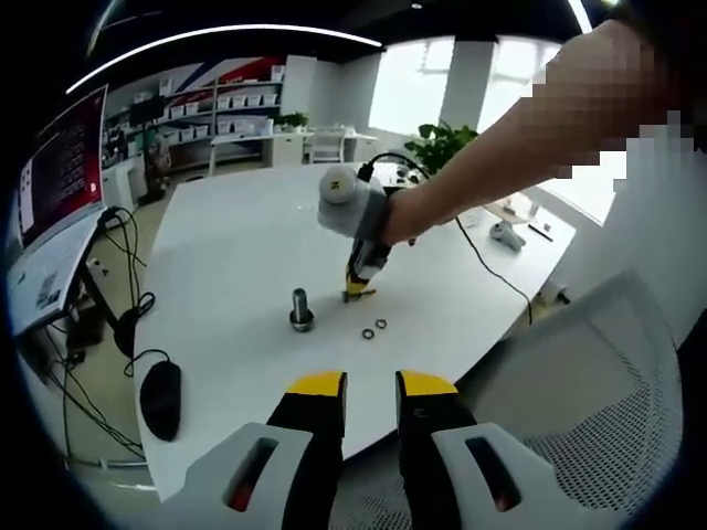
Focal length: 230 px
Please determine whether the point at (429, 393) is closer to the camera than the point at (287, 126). yes
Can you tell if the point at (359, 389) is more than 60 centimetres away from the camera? no
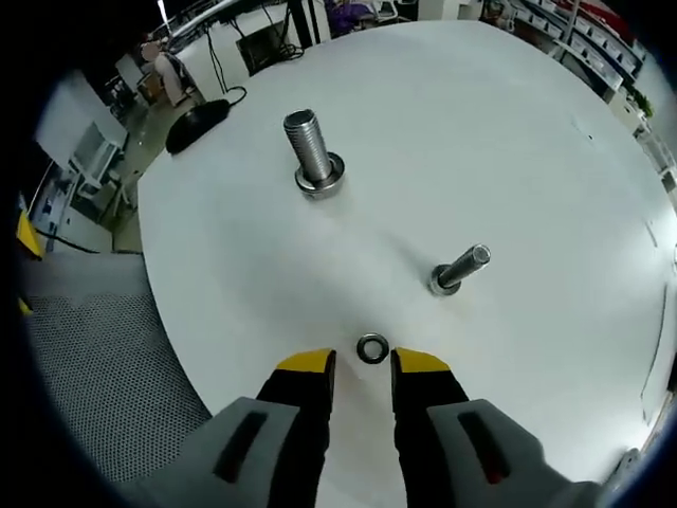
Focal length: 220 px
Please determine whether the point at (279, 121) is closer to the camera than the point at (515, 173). no
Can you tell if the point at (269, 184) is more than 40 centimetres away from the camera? no
